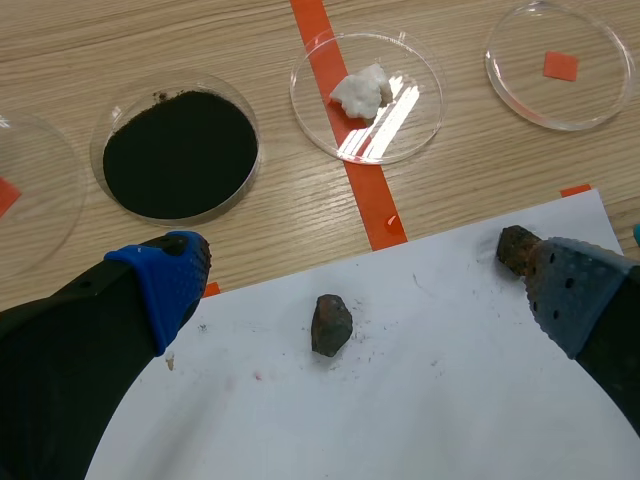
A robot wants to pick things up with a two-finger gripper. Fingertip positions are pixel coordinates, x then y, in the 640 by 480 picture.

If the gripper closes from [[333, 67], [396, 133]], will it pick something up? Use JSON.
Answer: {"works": true}

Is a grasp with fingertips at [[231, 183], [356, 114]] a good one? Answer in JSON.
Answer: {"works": false, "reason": "finger_hits_object"}

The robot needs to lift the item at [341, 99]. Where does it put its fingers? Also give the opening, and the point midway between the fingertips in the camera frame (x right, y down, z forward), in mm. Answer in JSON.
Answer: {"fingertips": [[338, 71], [392, 128]], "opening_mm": 49, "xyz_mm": [24, -87, 230]}

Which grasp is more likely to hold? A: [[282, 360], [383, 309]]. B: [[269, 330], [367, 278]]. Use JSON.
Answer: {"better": "A", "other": "slips"}

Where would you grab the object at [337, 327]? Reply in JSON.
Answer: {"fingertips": [[291, 317], [373, 334]]}

